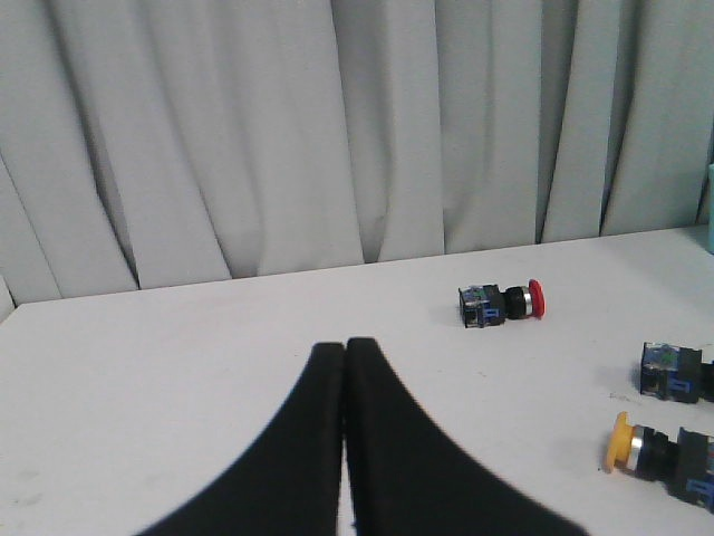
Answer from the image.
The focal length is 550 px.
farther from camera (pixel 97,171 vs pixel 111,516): Pixel 97,171
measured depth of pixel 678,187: 63 centimetres
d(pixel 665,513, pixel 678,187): 43 centimetres
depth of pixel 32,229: 59 centimetres
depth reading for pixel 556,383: 43 centimetres
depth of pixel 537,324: 50 centimetres
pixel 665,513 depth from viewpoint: 32 centimetres
